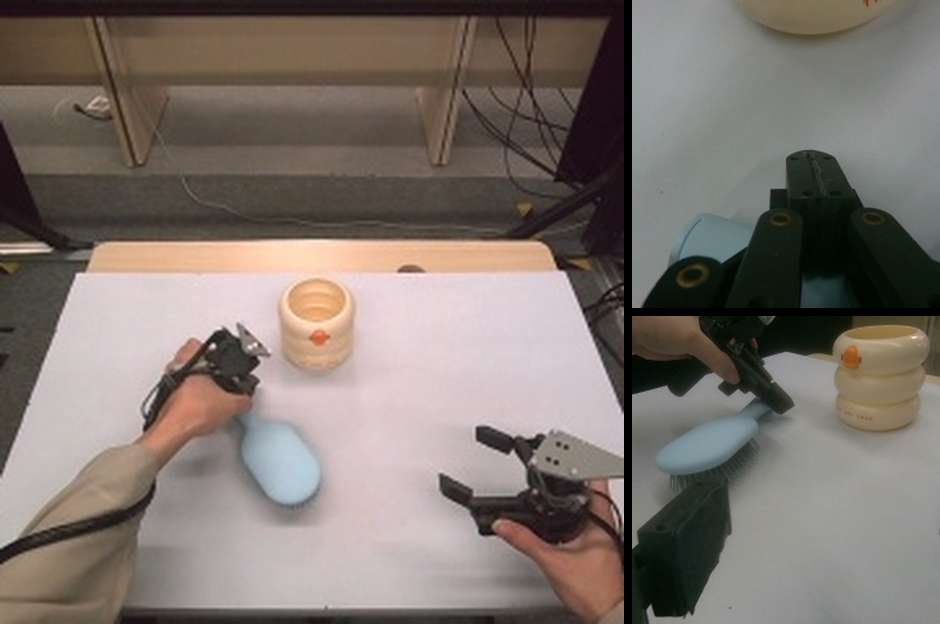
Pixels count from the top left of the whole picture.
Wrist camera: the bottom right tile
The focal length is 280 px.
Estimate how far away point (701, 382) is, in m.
0.505
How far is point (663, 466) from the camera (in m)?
0.233
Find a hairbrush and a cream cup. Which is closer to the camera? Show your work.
Hairbrush: pixel (708, 442), depth ≈ 24.6 cm
Cream cup: pixel (881, 380), depth ≈ 28.8 cm
Compare the depths: 24.6 < 28.8
Closer: hairbrush
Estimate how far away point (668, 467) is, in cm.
23.1
